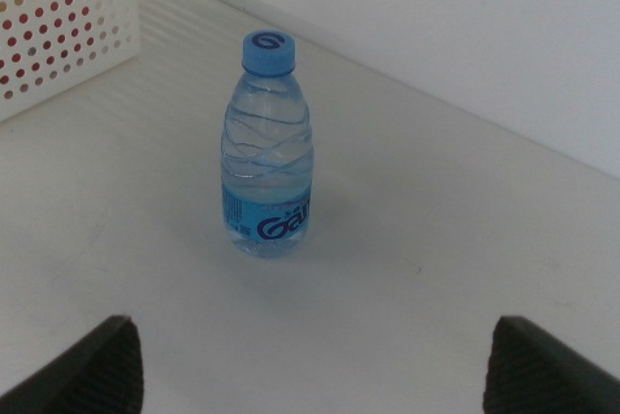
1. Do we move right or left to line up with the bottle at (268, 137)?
left
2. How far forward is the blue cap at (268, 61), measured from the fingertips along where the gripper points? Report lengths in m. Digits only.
0.246
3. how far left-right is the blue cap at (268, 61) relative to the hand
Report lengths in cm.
left by 1.9
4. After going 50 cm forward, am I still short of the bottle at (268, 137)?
no
